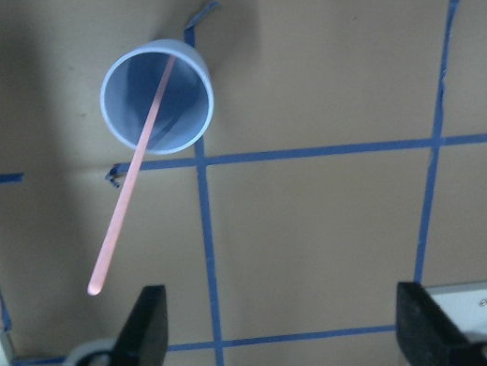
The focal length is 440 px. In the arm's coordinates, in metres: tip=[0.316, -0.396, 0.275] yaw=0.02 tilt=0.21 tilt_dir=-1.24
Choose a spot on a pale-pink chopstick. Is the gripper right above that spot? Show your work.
Pale-pink chopstick: pixel (100, 269)
Going straight down, the gripper lands at: (240, 112)
Error right in the image ≈ -0.087 m
Error up in the image ≈ -0.031 m
Image right, in the arm's axes = (cos(yaw), sin(yaw)) = (cos(0.02), sin(0.02)) = (1.000, 0.020)
Image up, in the arm's axes = (-sin(yaw), cos(yaw)) = (-0.020, 1.000)
Move = error right × image right + error up × image up = -0.087 × (1.000, 0.020) + (-0.031) × (-0.020, 1.000) = (-0.086, -0.033) m
New position = tip + move = (0.316, -0.396) + (-0.086, -0.033) = (0.230, -0.429) m
Distance to move = √((-0.086)² + (-0.033)²) = 0.092 m
Lined up (within 0.02 m)? 0.092 ≥ 0.02, so no
